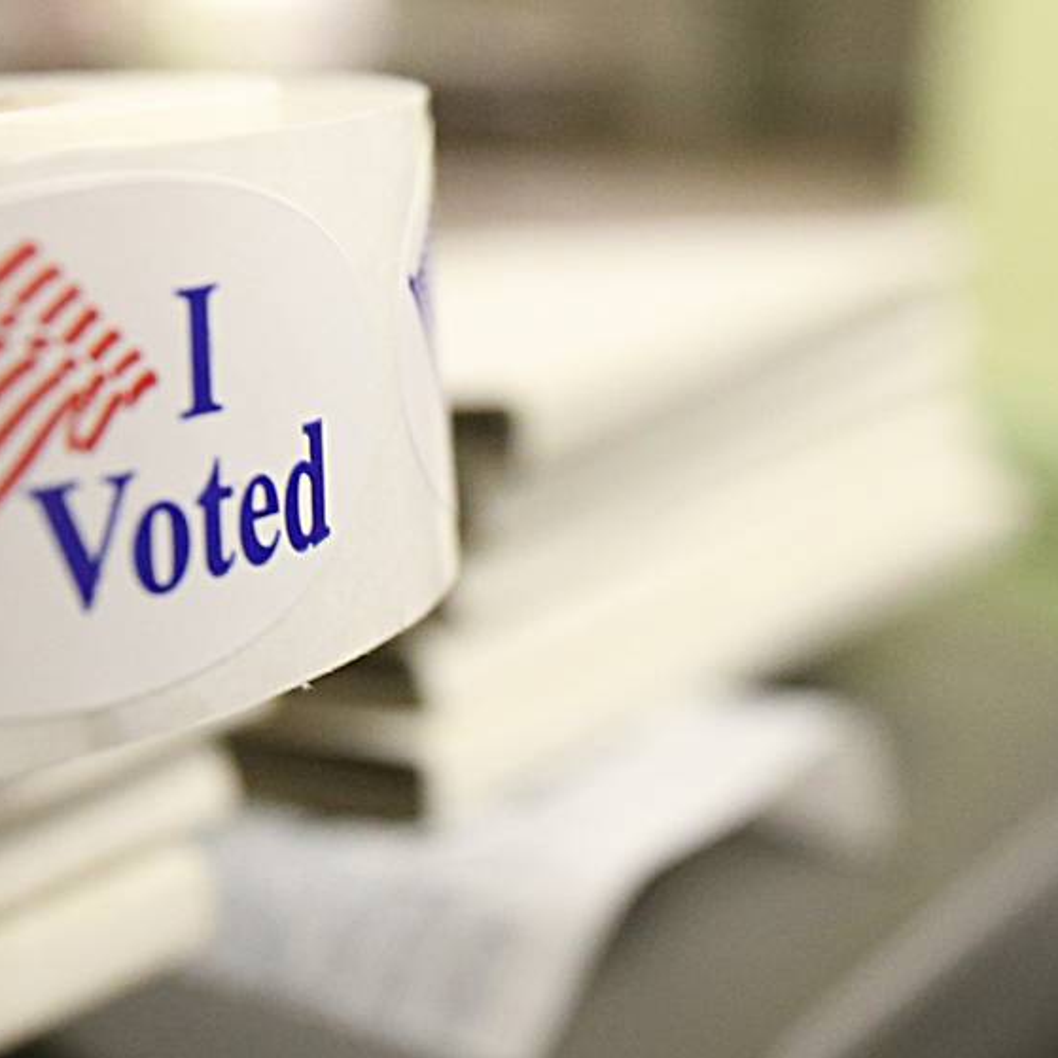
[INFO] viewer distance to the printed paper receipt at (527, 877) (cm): 34.3
